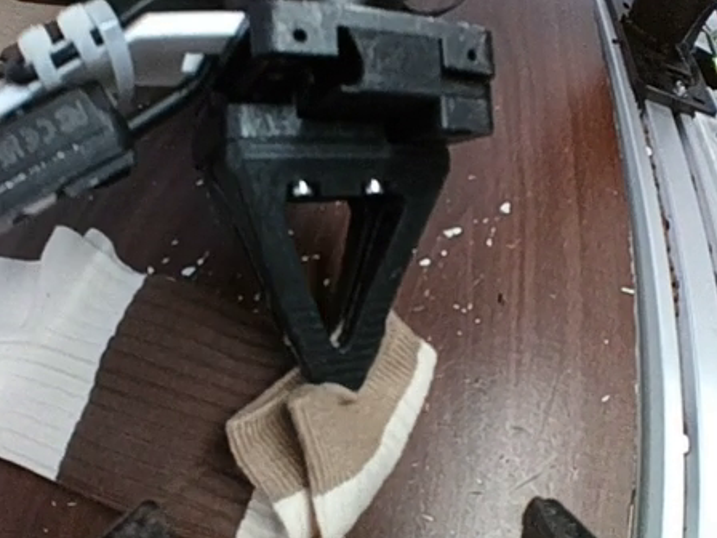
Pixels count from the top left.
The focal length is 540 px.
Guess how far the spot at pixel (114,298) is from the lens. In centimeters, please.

18.8 cm

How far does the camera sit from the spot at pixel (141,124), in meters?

0.135 m

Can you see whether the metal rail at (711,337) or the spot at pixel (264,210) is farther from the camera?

the metal rail at (711,337)

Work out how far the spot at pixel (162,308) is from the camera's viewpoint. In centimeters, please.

19.2 cm

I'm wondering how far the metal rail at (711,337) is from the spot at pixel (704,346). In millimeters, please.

8 mm

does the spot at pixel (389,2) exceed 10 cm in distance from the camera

yes

